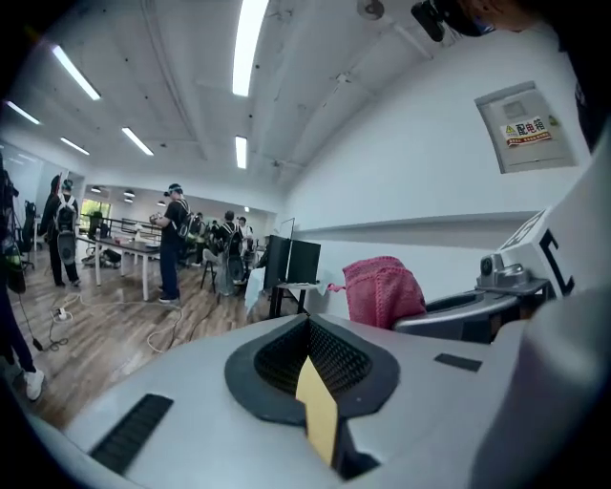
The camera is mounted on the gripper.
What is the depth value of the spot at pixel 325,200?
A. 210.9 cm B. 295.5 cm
A.
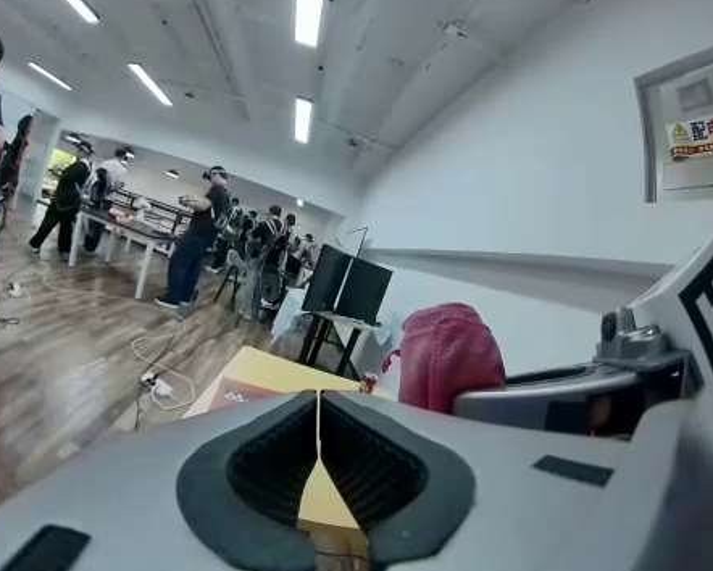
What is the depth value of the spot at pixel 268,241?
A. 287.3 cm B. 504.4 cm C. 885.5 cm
A.
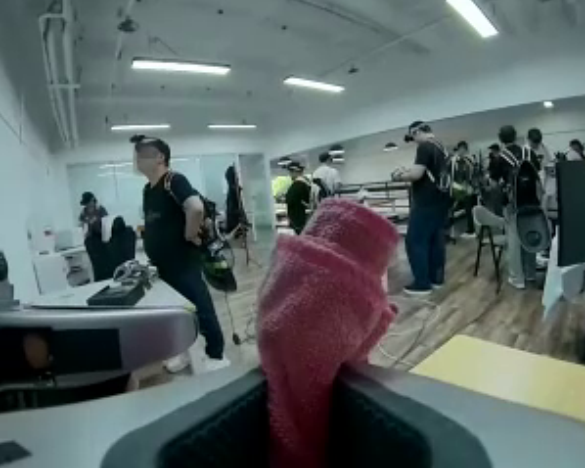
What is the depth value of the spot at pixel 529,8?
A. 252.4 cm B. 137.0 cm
A.
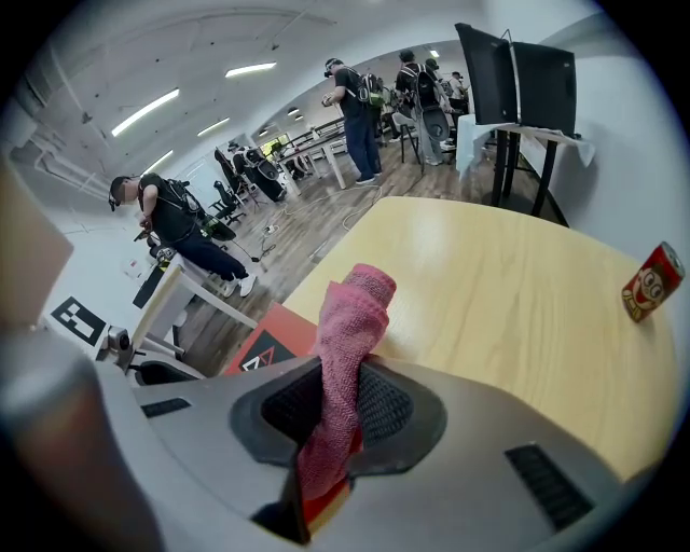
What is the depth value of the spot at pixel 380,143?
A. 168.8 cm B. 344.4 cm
B.
